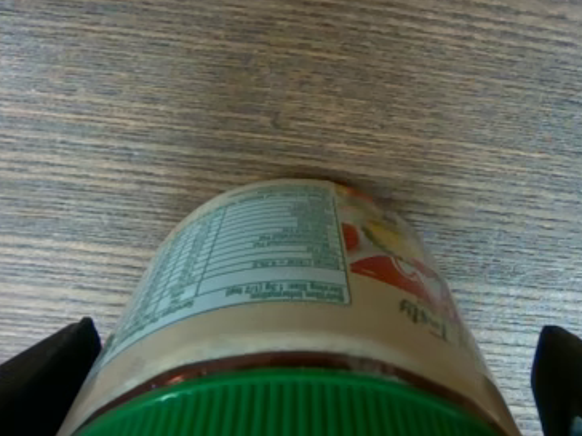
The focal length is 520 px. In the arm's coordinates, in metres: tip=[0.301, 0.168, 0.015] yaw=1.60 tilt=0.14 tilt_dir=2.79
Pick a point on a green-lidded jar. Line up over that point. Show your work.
Green-lidded jar: at (291, 344)
Where the gripper would land: (310, 274)
Offset right in the image ~ -0.003 m
Offset up in the image ~ 0.024 m (as if seen from straight overhead; perspective puts the point's pixel below the landing spot)
Image right, in the arm's axes = (cos(yaw), sin(yaw)) = (cos(1.60), sin(1.60)) = (-0.029, 1.000)
Image up, in the arm's axes = (-sin(yaw), cos(yaw)) = (-1.000, -0.029)
Move = offset right * image right + offset up * image up = -0.003 * (-0.029, 1.000) + 0.024 * (-1.000, -0.029) = (-0.024, -0.004) m
Goal = tip + move = (0.301, 0.168) + (-0.024, -0.004) = (0.277, 0.164) m
Length of the move = sqrt((-0.024)**2 + (-0.004)**2) = 0.024 m
Already lined up (within 0.02 m)? 0.024 >= 0.02, so no
